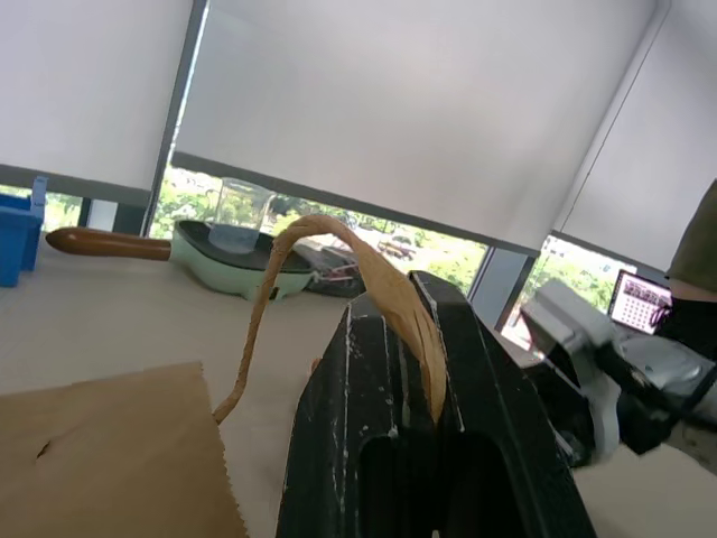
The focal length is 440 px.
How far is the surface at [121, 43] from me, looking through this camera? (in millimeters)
Roughly 667 mm.
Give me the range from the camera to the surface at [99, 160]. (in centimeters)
71.4 cm.
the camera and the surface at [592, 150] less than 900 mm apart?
no
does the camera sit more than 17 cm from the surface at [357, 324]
no
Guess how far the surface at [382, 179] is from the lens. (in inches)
42.5 in from the camera.
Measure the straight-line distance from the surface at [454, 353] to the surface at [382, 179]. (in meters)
About 1.041 m, straight-line.
